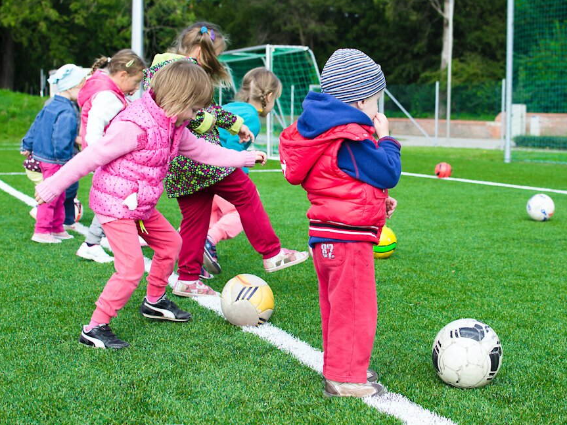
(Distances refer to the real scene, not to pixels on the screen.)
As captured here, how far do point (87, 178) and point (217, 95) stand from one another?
26.2ft

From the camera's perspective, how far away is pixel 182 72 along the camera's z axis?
13.2ft

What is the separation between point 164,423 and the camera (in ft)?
10.0

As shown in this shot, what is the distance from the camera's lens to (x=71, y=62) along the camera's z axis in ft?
134

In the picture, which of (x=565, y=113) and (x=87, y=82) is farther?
(x=565, y=113)

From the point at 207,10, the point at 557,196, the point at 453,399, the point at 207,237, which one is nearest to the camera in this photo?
the point at 453,399

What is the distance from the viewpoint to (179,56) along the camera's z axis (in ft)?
16.0

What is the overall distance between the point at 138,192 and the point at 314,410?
1.61m

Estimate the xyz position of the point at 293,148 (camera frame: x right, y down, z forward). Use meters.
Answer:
(0.04, -0.27, 3.22)

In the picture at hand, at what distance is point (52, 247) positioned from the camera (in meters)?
7.01

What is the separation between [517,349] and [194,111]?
2.15 m

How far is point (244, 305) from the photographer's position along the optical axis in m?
4.34

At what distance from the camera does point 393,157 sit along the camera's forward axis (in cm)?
318

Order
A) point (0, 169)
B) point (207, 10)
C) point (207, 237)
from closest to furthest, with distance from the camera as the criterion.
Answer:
point (207, 237) < point (0, 169) < point (207, 10)

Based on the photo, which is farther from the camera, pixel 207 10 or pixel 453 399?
pixel 207 10

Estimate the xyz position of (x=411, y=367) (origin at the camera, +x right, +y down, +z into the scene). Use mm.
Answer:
(627, 760, 3643)

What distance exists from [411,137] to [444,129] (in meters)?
2.12

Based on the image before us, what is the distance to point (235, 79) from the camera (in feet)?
83.8

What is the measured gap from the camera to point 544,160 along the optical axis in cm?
1928

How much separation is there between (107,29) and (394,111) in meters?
17.5

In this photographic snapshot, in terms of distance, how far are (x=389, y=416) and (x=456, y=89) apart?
29830 mm

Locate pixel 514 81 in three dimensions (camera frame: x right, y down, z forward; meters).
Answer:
(9.14, -5.18, 29.15)

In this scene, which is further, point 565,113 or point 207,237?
point 565,113
